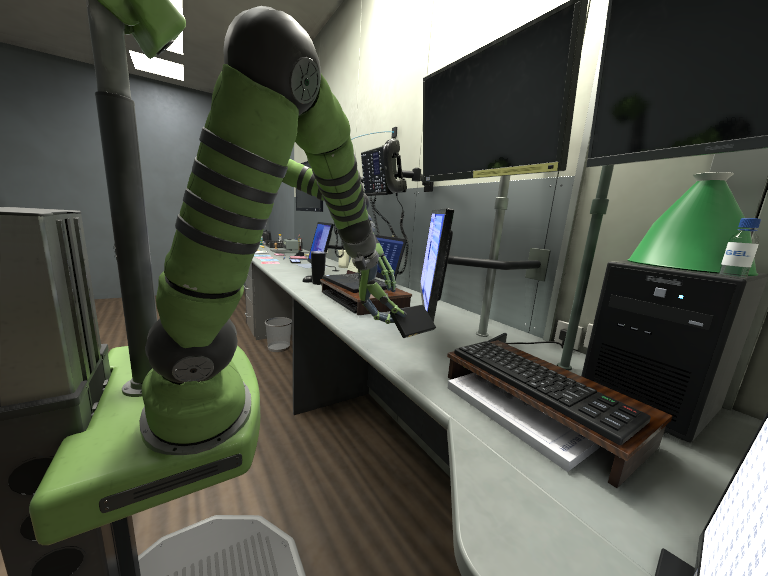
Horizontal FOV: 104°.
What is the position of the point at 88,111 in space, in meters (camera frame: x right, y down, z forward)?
(-3.739, -2.233, 3.818)

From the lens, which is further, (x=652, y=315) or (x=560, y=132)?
(x=560, y=132)

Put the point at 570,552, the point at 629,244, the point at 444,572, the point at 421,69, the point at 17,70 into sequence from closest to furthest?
1. the point at 570,552
2. the point at 629,244
3. the point at 444,572
4. the point at 421,69
5. the point at 17,70

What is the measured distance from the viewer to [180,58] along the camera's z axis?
3447mm

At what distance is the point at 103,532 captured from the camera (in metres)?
0.58

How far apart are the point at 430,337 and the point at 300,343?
116.6 cm

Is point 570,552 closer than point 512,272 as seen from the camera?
Yes

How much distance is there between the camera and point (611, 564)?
1.274ft

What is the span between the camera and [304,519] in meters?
1.39

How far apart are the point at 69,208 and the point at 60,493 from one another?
206.03 inches

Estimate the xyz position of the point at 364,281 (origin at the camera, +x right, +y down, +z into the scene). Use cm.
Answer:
(-4.8, -1.6, 74.0)

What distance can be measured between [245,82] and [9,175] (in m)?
5.54

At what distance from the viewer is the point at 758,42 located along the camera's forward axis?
45.8 cm

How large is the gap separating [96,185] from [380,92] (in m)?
4.29

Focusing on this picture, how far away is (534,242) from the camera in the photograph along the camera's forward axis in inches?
46.28

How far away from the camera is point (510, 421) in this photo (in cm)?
62.5

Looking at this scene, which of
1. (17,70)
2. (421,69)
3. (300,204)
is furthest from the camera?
(17,70)

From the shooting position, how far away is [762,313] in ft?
2.32

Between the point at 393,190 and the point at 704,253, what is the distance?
100.7 cm

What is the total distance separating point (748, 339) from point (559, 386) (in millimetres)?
525

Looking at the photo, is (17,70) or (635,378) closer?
(635,378)

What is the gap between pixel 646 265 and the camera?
0.68 metres

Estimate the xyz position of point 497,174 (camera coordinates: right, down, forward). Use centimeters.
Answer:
(33.4, -33.4, 88.8)
